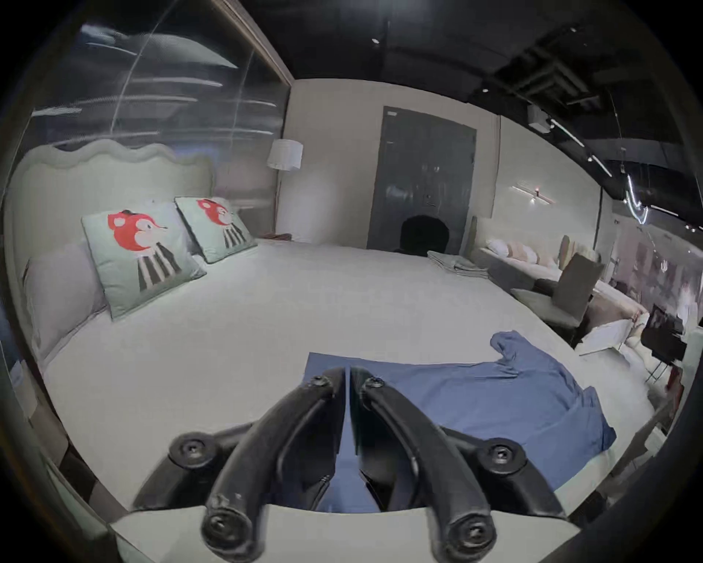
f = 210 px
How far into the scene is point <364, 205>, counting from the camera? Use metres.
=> Looks like 2.788m.
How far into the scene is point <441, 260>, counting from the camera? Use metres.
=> Looks like 1.195m.
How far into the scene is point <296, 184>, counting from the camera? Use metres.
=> Looks like 2.679m.
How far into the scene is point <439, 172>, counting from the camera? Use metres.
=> Looks like 2.568m.
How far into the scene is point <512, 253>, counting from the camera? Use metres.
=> Looks like 2.292m.
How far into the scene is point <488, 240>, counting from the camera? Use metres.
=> Looks like 2.615m.
